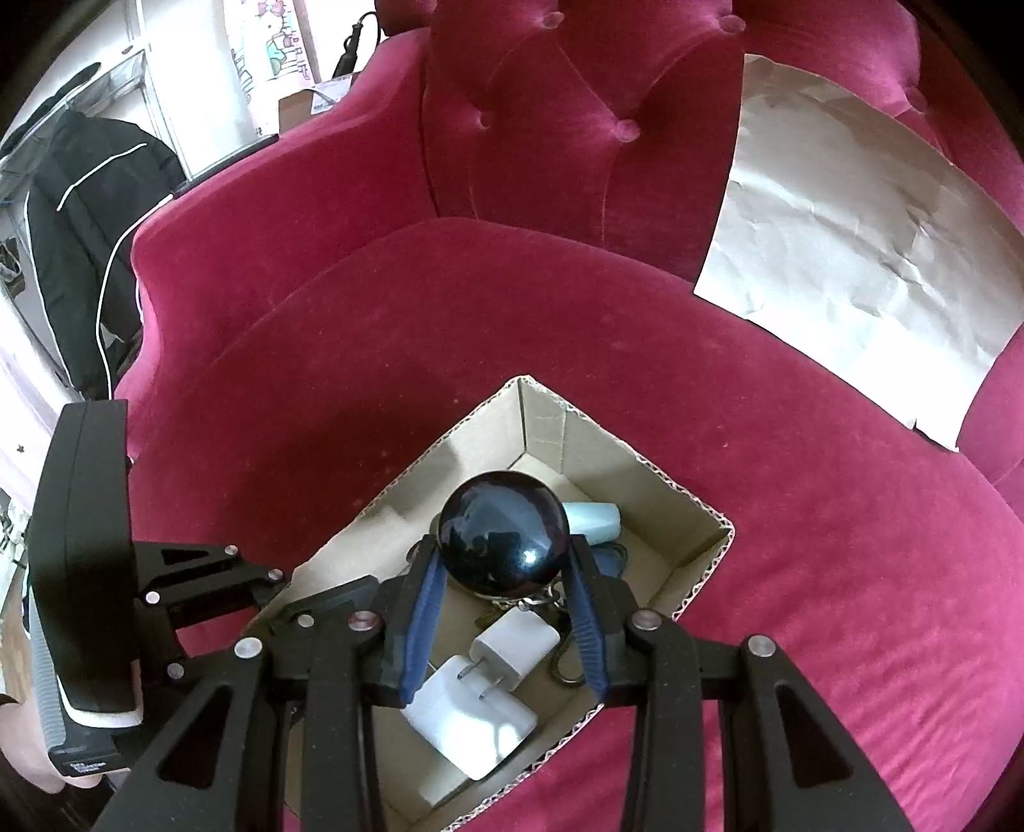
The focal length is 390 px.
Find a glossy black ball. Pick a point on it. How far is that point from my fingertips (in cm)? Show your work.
Where the fingertips would meet: at (509, 552), depth ≈ 12.9 cm
Glossy black ball: at (503, 527), depth ≈ 9.7 cm
Forward = object depth − fingertip depth = 9.7 − 12.9 = -3.2 cm
Right of the fingertips ≈ -0.2 cm
Down from the fingertips ≈ -1.6 cm
Straight-line distance = √(forward² + right² + down²) = √((-3.2)² + (-0.2)² + (-1.6)²) = 3.6 cm
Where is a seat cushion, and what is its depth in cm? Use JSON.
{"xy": [389, 328], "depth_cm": 32.6}
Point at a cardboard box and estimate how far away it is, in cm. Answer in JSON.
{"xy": [677, 538], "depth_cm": 16.6}
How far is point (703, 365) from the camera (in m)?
0.26
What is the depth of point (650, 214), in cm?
31.4
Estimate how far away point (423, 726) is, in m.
0.14
